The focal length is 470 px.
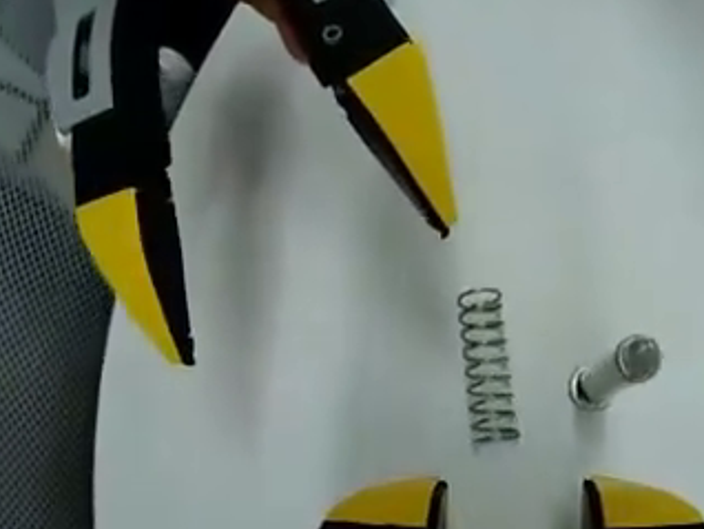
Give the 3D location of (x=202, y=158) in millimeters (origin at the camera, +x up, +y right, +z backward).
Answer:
(53, -80, -231)

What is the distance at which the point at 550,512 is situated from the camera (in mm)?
128

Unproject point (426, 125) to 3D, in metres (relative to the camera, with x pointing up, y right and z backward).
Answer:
(0.034, 0.017, -0.111)

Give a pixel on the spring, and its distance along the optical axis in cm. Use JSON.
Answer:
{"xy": [485, 366], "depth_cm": 15.4}

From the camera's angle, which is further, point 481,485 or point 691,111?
point 691,111

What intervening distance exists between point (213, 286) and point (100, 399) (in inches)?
3.20

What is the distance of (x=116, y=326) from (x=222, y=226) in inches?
2.84

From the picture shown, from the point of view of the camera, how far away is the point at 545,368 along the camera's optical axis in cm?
14.8

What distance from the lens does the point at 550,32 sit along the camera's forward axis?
0.212 metres

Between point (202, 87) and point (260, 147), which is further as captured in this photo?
point (202, 87)

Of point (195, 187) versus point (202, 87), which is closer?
point (195, 187)

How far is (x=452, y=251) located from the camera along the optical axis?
0.573 ft

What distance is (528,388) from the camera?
147 millimetres

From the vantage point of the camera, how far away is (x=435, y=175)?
11.3 cm

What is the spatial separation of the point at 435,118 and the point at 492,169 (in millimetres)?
83

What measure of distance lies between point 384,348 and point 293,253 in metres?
0.056

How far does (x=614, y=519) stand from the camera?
6.9 cm

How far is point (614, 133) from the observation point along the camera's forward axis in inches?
6.99
